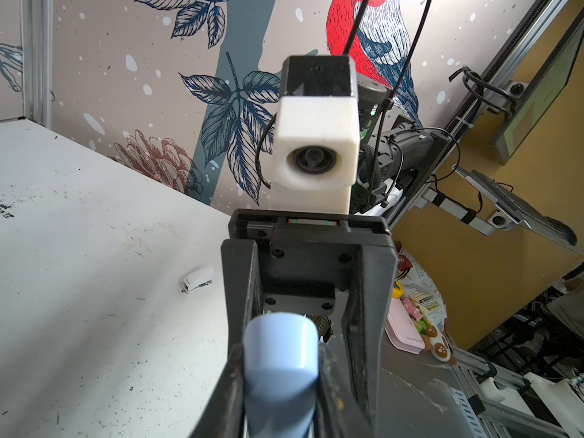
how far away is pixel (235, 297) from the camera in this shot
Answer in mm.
124 mm
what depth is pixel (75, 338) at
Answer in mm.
312 mm
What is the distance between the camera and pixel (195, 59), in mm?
566 mm
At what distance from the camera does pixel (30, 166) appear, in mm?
487 mm
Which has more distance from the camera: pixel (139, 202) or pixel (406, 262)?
Pixel (406, 262)
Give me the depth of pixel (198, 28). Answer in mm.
536 mm
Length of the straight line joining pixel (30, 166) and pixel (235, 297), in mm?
653 mm
